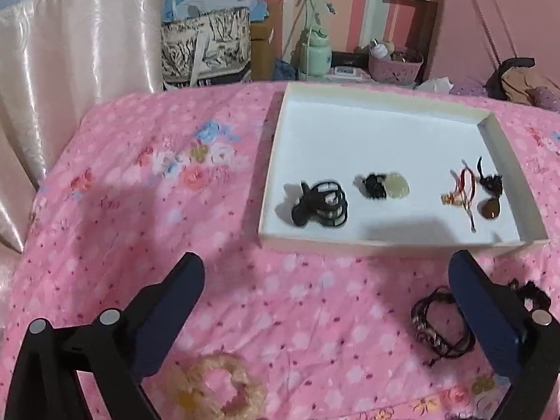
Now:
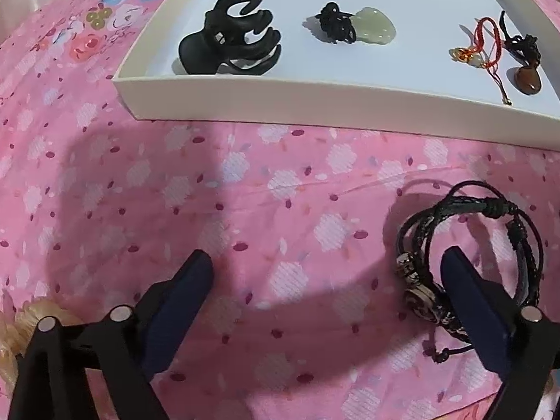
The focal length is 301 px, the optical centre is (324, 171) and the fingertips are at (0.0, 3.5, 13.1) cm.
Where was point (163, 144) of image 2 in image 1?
[283, 265]
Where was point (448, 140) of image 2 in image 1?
[434, 260]
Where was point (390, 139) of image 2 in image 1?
[404, 262]
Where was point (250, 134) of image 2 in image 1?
[333, 262]
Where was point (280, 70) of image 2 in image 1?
[347, 224]
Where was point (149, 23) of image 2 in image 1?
[267, 187]
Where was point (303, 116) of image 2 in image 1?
[362, 254]
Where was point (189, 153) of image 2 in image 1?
[301, 271]
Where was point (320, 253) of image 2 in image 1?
[373, 320]
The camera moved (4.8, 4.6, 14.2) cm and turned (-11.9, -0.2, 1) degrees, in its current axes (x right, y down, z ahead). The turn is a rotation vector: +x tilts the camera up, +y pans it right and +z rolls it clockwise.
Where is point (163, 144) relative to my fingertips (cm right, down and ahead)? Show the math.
In image 1: (283, 265)
Lens distortion: too large to triangulate
Estimated depth ~ 14.0 cm
Right of the camera ~ -8.4 cm
Down from the camera ~ -1.4 cm
From the fingertips = (right, down, depth) - fingertips = (-8.4, -1.4, 14.0) - (0.0, 3.5, 13.1) = (-8.4, -4.9, 0.9) cm
If I closed now, would that point be between the fingertips? no
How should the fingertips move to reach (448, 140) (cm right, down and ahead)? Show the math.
In image 1: (434, 260)
Lens distortion: too large to triangulate
Estimated depth ~ 15.6 cm
Right of the camera ~ 6.9 cm
Down from the camera ~ -1.7 cm
From the fingertips = (right, down, depth) - fingertips = (6.9, -1.7, 15.6) - (0.0, 3.5, 13.1) = (6.9, -5.2, 2.5) cm
If I closed now, would that point be between the fingertips? no
